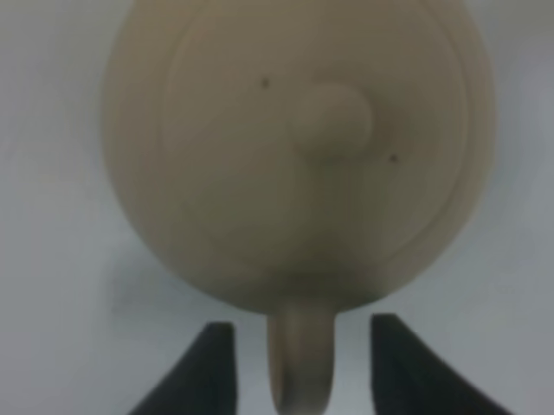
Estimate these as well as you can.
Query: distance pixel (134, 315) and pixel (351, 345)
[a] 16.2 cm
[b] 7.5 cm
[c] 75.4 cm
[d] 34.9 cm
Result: b
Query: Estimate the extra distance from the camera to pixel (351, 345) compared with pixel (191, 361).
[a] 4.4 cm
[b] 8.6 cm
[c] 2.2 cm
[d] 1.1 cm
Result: b
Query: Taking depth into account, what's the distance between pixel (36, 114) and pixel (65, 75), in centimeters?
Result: 1.5 cm.
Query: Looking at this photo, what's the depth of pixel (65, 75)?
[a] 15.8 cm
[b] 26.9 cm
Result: a
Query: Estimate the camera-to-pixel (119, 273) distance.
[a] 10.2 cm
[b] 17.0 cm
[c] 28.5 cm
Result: b
